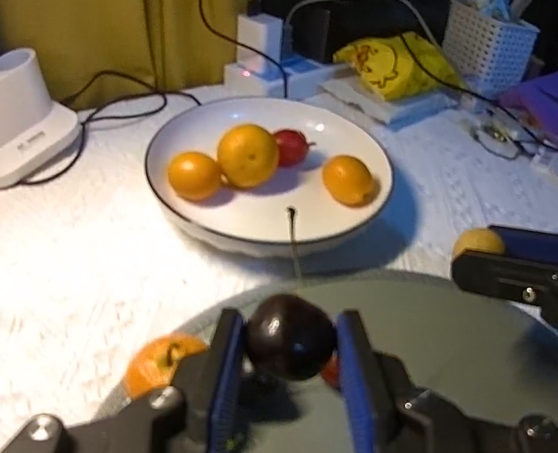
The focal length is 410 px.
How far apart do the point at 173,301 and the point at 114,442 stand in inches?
6.46

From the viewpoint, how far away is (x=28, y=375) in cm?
17.3

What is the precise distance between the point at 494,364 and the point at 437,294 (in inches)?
2.30

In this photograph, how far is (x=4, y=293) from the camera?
8.08 inches

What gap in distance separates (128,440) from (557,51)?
1.186m

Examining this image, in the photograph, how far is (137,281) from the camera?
0.230m

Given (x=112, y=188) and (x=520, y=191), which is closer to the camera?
(x=112, y=188)

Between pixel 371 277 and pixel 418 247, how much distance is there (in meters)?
0.052

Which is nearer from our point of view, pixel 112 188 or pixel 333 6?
pixel 112 188

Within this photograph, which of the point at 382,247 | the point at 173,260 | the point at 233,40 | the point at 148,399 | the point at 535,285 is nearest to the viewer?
the point at 148,399

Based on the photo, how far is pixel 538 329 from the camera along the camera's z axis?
0.222 meters

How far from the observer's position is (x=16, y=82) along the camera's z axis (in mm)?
274

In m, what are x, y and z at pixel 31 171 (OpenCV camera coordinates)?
(-0.206, -0.045, 0.290)

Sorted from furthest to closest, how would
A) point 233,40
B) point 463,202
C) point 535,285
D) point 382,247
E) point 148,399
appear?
point 233,40 → point 463,202 → point 382,247 → point 535,285 → point 148,399

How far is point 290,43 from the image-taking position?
42.5 cm

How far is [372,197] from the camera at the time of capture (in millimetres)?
282

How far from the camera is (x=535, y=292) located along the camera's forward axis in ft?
0.422

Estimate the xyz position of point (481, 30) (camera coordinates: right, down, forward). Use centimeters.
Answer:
(25.1, -24.4, 41.7)

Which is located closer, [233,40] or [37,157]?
[37,157]

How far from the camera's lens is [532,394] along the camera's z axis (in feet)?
0.617

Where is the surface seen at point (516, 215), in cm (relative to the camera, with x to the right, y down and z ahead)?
(20.6, -0.9, 31.0)

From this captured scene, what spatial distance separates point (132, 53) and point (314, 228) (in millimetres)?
264
